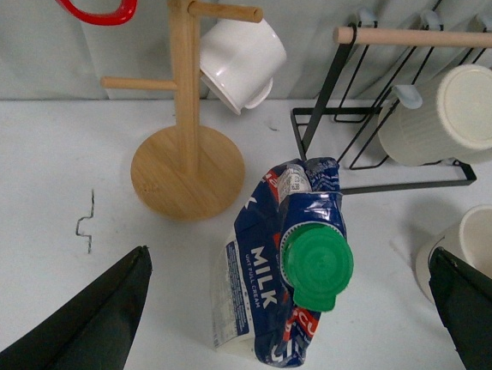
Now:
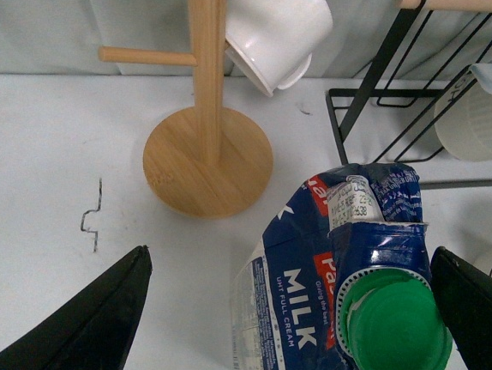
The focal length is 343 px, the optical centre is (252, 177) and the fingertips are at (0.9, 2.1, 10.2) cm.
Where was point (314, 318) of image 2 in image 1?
[275, 283]
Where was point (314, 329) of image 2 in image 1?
[274, 291]
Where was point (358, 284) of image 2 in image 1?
[293, 234]
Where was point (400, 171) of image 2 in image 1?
[325, 161]
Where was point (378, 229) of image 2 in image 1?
[306, 197]
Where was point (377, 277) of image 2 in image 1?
[305, 228]
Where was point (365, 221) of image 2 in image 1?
[297, 192]
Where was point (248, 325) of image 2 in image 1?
[224, 300]
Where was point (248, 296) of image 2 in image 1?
[223, 275]
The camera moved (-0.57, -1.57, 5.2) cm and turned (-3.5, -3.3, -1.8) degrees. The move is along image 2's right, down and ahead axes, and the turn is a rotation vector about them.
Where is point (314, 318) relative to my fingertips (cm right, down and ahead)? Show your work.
Same point in image 1: (275, 283)
Lens distortion: small
With the camera's turn undone = (275, 283) rotated by (3.5, 3.3, 1.8) degrees = (291, 262)
Disparity in y = 262 - 318 = -56 px
Pixels from centre = 262 - 177 = 85 px
Depth = (focal length × move down - pixels from centre × move ahead) / disparity = (343 × (-1.57) - 85 × 5.2) / (-56) = (-538.51 - 442) / (-56) = -980.51 / (-56) = 17.5 cm
Right of the camera = (x - centre x) × depth / focal length = (314 - 252) × 17.5 / 343 = 3.2 cm
Down from the camera = (y - centre y) × depth / focal length = (318 - 177) × 17.5 / 343 = 7.2 cm
From the fingertips = (right, down, depth) - fingertips = (3.2, 7.2, 17.5) - (0.9, 2.1, 10.2) = (2.3, 5.1, 7.3) cm
Would the fingertips close on that exact spot? no
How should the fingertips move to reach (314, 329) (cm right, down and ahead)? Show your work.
Same point in image 1: (274, 291)
Lens distortion: small
With the camera's turn undone = (274, 291) rotated by (3.5, 3.3, 1.8) degrees = (290, 270)
Disparity in y = 270 - 329 = -59 px
Pixels from centre = 270 - 177 = 93 px
Depth = (focal length × move down - pixels from centre × move ahead) / disparity = (343 × (-1.57) - 93 × 5.2) / (-59) = (-538.51 - 483.6) / (-59) = -1022.11 / (-59) = 17.3 cm
Right of the camera = (x - centre x) × depth / focal length = (314 - 252) × 17.3 / 343 = 3.1 cm
Down from the camera = (y - centre y) × depth / focal length = (329 - 177) × 17.3 / 343 = 7.7 cm
From the fingertips = (right, down, depth) - fingertips = (3.1, 7.7, 17.3) - (0.9, 2.1, 10.2) = (2.2, 5.6, 7.1) cm
Would the fingertips close on that exact spot? no
